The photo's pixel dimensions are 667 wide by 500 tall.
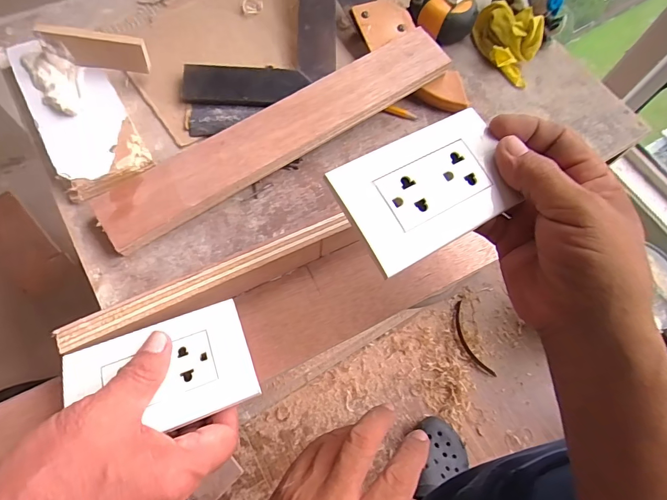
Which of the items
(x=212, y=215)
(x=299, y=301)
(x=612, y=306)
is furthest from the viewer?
(x=212, y=215)

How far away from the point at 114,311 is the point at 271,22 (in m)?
0.386

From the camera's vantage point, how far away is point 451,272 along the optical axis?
1.128 ft

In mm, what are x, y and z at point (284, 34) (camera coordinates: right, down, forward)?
(-59, -258, 467)

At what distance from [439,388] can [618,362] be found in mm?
613

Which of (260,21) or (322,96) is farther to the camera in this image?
(260,21)

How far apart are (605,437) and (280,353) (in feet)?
0.722

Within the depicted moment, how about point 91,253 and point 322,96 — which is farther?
point 322,96

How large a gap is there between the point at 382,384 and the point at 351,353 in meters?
0.086

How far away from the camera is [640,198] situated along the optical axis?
0.752 meters

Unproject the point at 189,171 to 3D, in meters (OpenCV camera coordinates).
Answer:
(-0.132, -0.072, 0.356)

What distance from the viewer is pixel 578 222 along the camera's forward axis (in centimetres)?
20.8

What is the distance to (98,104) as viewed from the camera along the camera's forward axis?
1.279ft

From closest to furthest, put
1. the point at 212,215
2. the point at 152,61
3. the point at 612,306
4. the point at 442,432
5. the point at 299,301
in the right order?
the point at 612,306, the point at 299,301, the point at 212,215, the point at 152,61, the point at 442,432

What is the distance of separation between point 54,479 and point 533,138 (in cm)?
31.8

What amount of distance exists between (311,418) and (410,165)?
0.646 meters

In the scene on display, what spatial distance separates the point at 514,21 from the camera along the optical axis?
1.478 feet

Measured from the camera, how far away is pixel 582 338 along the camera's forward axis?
223mm

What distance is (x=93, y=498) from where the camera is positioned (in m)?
0.182

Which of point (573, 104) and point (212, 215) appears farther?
point (573, 104)

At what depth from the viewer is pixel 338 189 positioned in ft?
0.737

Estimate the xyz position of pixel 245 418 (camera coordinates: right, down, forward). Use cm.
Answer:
(-16.2, 31.1, 71.9)

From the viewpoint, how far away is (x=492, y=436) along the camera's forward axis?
76.0 cm
